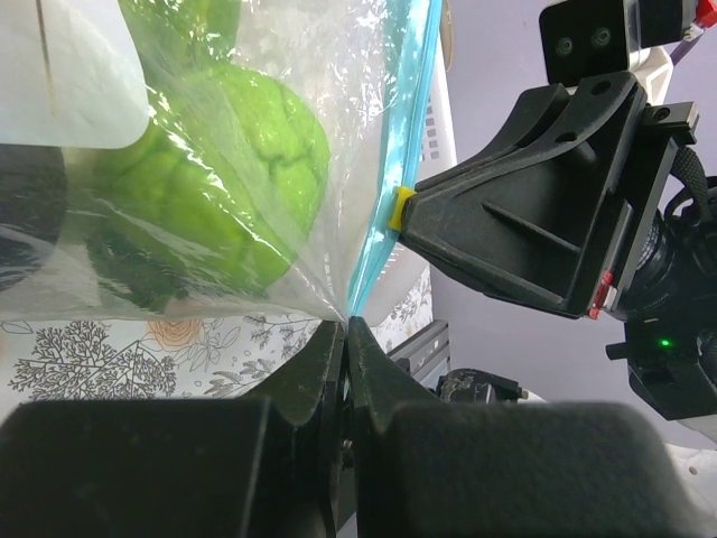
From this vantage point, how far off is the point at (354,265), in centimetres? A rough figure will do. 13 cm, roughly.
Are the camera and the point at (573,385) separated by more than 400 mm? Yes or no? yes
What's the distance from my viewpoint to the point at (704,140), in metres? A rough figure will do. Its depth is about 0.56 m.
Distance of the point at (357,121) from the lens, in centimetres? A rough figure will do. That's 13 cm.
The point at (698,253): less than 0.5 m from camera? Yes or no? yes
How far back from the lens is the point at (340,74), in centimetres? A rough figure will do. 13 cm, roughly.
